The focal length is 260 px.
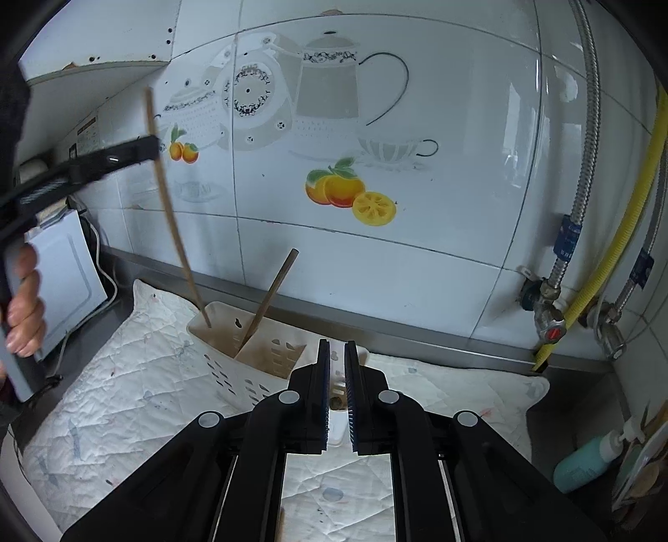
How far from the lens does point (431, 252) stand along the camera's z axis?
263 mm

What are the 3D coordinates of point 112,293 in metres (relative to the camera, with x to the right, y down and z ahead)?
(-0.571, 0.026, 0.484)

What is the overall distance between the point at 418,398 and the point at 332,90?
1.300ft

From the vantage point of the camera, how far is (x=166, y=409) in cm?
28.9

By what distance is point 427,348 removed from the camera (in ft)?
1.002

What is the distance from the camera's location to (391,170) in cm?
23.1

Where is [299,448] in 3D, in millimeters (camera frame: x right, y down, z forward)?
(-10, 51, 67)

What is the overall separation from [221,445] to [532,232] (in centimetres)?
30.5

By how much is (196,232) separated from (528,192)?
1.439ft

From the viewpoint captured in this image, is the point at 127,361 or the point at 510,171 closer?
the point at 510,171

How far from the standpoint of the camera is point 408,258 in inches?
10.88

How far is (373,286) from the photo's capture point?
310mm

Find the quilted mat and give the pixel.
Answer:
(125, 400)

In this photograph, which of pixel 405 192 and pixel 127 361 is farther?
pixel 127 361

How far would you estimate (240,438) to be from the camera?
0.066 metres

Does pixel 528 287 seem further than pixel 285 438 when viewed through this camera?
Yes

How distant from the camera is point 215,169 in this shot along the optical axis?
0.932ft

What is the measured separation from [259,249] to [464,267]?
10.07 inches
